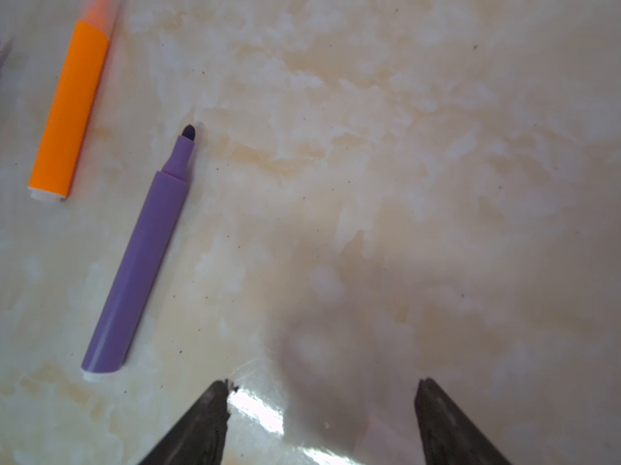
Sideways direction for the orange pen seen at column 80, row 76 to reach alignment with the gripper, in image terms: right.
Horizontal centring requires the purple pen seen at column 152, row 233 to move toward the right.
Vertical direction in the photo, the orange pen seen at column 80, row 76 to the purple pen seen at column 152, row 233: down.
